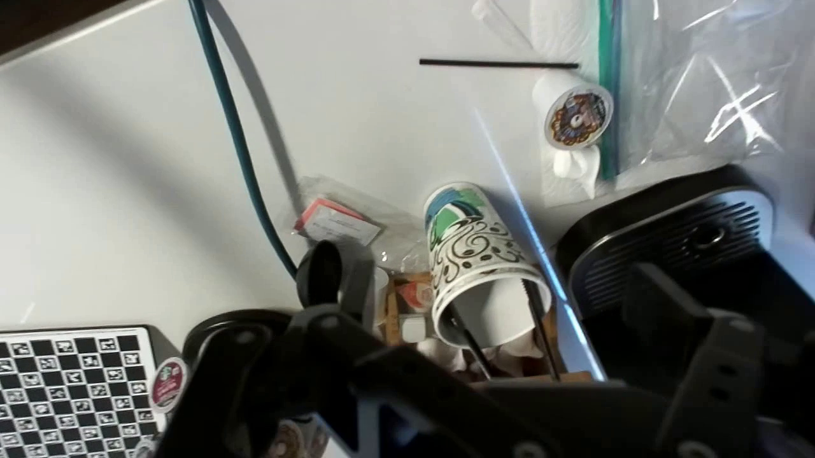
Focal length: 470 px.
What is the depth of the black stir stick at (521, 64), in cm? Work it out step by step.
Real span ≈ 11.9 cm
Edge pixels: (419, 62), (578, 66)
Span in pixels = √((578 - 419)² + (66 - 62)²) = 159 px
Depth = focal length · real span / span in pixels = 470 · 11.9 / 159 = 35.2 cm
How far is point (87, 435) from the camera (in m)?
0.534
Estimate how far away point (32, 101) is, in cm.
32.1
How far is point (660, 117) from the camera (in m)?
0.373
